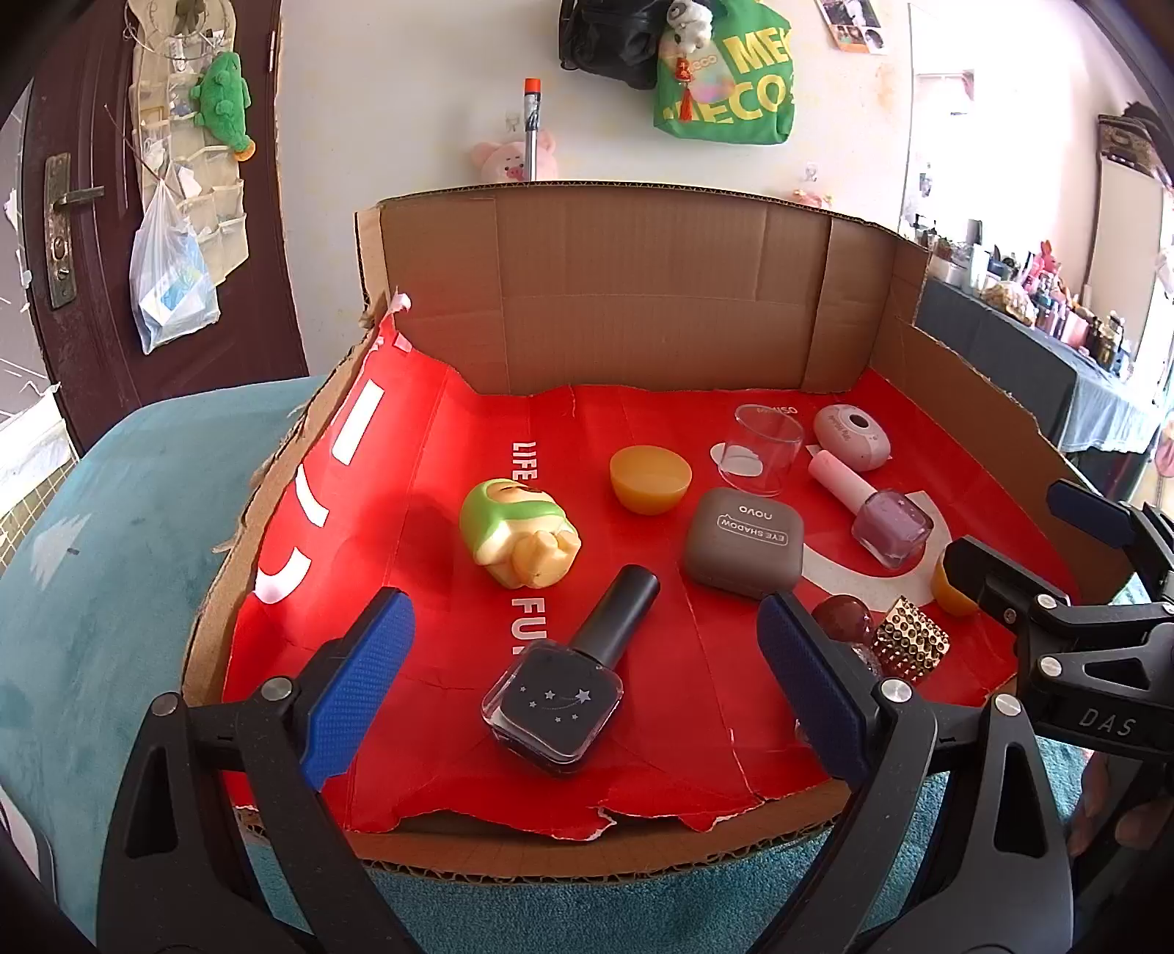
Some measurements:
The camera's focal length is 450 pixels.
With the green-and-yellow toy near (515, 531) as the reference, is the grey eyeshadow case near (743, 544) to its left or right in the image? Right.
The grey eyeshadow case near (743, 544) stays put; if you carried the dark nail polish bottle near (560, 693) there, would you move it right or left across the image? Right.
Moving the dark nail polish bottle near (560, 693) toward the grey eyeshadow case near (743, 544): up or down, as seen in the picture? Up.
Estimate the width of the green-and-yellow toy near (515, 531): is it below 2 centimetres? No.
